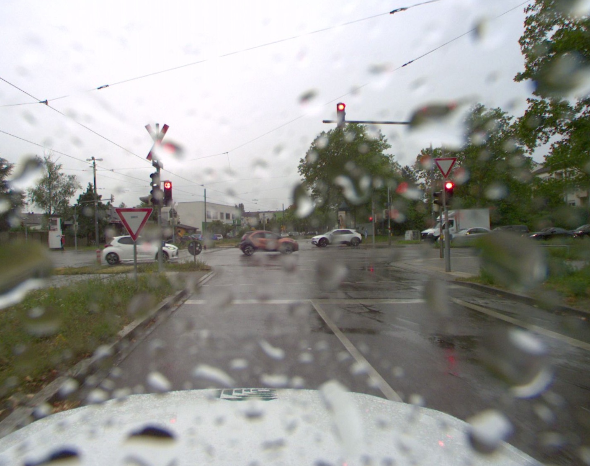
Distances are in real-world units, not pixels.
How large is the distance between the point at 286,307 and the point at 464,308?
3.46m

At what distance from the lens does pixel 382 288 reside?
36.8ft

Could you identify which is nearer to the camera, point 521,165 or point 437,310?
point 437,310

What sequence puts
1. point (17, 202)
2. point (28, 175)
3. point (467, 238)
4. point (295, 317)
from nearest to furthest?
point (295, 317) → point (467, 238) → point (28, 175) → point (17, 202)

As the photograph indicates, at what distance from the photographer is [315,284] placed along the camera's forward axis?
1170 centimetres

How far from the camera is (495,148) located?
45.9m

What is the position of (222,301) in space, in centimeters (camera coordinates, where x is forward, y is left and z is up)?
(884, 166, -149)

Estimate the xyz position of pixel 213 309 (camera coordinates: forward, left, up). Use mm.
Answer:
(8738, 1840, -1665)

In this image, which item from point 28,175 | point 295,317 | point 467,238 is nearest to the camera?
point 295,317

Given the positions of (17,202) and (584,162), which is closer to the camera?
(584,162)

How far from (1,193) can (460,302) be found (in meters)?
84.8

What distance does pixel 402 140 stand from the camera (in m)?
15.2

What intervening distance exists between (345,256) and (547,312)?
1498 centimetres

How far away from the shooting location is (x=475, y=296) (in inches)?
384

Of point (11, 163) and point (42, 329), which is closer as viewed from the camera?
point (42, 329)

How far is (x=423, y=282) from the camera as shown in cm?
1252

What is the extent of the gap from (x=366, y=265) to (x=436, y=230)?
20.0 meters

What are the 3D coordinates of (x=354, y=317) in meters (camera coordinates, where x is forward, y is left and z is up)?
(7.39, -0.99, -1.48)

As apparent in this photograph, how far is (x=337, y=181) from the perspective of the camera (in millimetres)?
54628

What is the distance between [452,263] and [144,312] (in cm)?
1404

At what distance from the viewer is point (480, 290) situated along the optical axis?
35.9 ft

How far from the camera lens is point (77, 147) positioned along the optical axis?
8.03m

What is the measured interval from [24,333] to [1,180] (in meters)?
81.5
